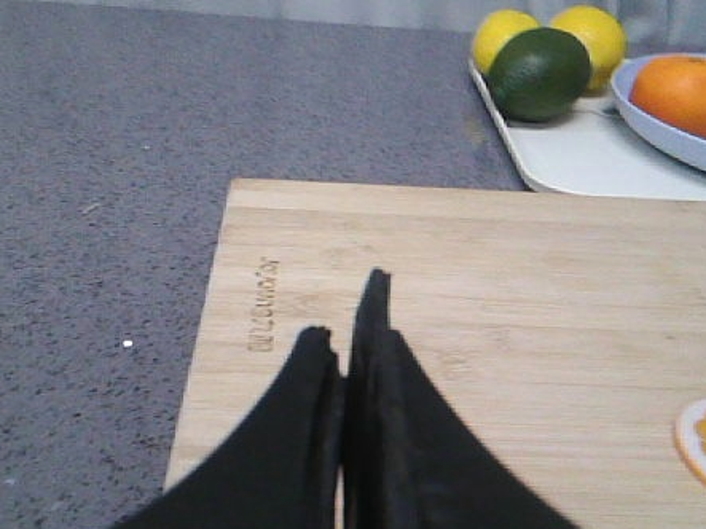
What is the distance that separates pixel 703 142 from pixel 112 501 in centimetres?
40.9

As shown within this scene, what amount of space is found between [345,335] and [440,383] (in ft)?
0.153

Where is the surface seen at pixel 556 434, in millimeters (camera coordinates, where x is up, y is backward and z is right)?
(-62, -295, 75)

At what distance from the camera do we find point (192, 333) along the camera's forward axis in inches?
13.95

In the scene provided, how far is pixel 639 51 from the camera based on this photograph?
77.9 centimetres

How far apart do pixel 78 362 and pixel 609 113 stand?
458 mm

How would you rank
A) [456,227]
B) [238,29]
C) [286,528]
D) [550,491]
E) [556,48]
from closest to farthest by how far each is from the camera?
[286,528] → [550,491] → [456,227] → [556,48] → [238,29]

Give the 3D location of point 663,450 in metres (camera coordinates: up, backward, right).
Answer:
(-0.067, -0.293, 0.114)

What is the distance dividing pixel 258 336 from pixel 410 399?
0.778 feet

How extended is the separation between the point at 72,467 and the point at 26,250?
6.05 inches

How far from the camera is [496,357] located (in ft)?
1.081

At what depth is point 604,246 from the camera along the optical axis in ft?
1.354

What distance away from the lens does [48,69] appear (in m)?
0.621

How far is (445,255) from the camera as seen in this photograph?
393 millimetres

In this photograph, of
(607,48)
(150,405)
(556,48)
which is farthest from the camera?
(607,48)

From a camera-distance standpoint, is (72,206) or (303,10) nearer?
(72,206)

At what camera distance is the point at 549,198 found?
0.453m

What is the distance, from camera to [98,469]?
11.33 inches

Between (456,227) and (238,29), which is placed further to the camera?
(238,29)

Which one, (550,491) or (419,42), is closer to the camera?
(550,491)

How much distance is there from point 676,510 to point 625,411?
0.046 meters

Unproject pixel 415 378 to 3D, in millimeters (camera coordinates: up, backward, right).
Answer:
(-15, -103, 8)

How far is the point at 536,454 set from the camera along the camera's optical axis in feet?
0.939
